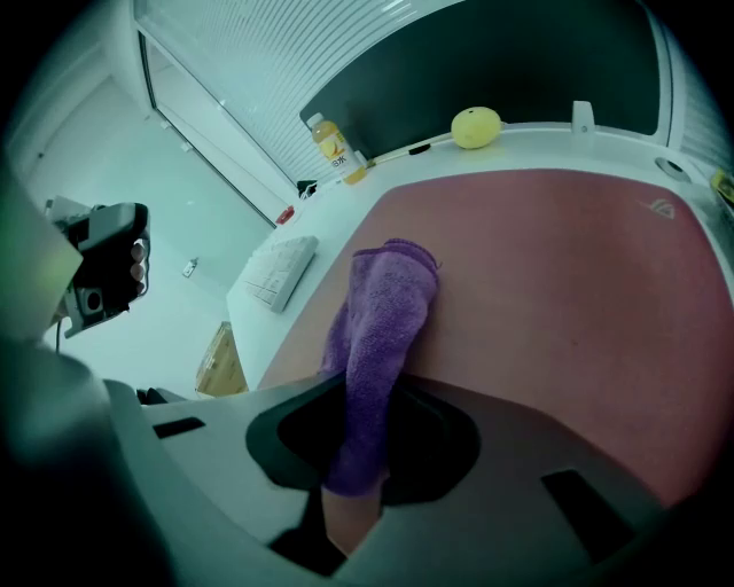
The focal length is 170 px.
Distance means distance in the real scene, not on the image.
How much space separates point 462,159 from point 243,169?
6.908 ft

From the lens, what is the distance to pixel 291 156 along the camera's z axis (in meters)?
0.587

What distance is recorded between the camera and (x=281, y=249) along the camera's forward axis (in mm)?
310

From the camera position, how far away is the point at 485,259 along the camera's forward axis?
0.121 meters

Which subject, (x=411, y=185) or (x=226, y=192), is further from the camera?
(x=226, y=192)

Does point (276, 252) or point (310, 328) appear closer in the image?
point (310, 328)

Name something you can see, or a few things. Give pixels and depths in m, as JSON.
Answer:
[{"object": "cloth", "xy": [384, 308], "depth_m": 0.097}]

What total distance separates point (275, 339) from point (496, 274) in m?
0.261

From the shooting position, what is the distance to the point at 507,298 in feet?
0.322

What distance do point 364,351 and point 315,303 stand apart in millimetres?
136

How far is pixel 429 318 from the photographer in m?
0.123

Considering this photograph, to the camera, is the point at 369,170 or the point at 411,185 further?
the point at 369,170

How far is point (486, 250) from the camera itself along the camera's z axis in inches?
4.91

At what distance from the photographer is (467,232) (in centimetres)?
14.5

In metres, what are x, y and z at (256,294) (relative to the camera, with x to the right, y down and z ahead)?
(-0.207, 0.008, 0.292)

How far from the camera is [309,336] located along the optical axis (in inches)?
7.26

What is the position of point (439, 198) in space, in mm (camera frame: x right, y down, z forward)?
(90, -113, 193)

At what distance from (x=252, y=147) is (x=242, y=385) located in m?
1.998
